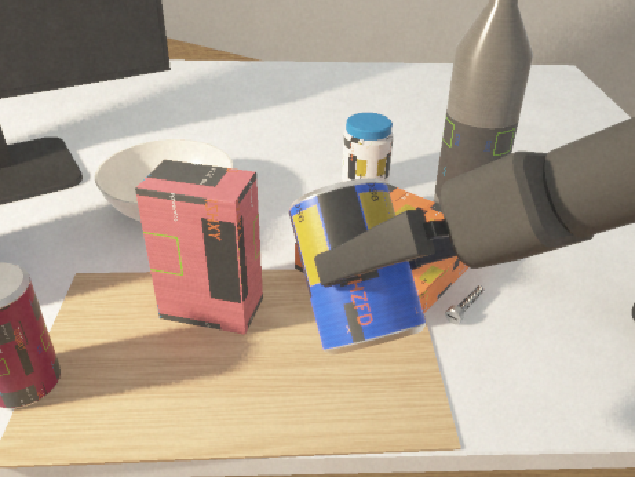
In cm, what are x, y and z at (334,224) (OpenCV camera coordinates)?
(1.1, -1.0, 39.6)

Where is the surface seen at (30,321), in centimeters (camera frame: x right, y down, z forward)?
(-24.4, 7.1, 51.7)

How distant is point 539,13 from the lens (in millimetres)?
2490

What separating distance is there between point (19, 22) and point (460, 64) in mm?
578

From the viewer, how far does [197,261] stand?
0.586 m

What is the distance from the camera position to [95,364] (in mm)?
595

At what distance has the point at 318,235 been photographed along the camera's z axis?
15.75 inches

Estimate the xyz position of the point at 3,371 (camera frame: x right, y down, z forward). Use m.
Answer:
(-0.268, 0.113, 0.519)

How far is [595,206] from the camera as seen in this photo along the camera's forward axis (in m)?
0.289

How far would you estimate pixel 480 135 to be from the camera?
703 millimetres

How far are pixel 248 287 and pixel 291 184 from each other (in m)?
0.307

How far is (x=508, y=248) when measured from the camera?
0.304 meters

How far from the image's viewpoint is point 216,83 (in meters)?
1.212

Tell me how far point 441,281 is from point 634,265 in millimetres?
269

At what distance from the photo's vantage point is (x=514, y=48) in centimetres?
65.0
